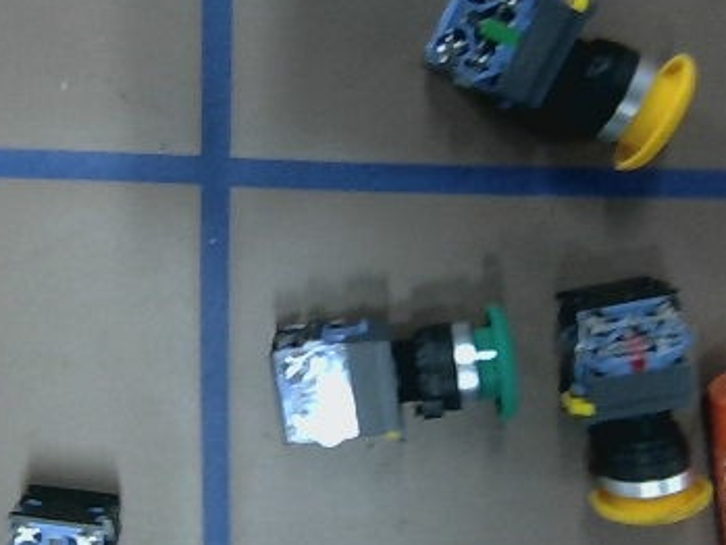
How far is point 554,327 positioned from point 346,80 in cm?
11.2

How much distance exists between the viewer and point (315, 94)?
0.322 meters

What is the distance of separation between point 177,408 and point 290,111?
11.3cm

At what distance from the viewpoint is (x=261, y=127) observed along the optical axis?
323 mm

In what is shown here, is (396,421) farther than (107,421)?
No

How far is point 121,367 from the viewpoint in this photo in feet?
1.107

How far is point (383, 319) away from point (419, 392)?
35 mm

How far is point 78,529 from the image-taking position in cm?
32.2

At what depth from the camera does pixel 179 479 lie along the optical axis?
1.140 feet

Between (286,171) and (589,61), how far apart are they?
4.05 inches

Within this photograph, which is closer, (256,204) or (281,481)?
(256,204)

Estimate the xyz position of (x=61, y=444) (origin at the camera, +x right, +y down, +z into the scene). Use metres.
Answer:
(-0.110, 0.062, 0.342)

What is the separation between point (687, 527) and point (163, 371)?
0.654 feet

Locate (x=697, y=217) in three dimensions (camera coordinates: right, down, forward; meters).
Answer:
(0.113, -0.019, 0.338)

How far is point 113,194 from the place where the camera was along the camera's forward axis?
0.325m

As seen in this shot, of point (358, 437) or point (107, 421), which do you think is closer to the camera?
point (358, 437)

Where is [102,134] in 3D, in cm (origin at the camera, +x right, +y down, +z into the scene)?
(-8.8, -4.7, 32.1)

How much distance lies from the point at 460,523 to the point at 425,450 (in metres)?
0.031

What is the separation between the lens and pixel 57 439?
342 mm

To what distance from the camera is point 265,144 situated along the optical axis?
0.324 meters

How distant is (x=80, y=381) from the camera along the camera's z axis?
0.338 m
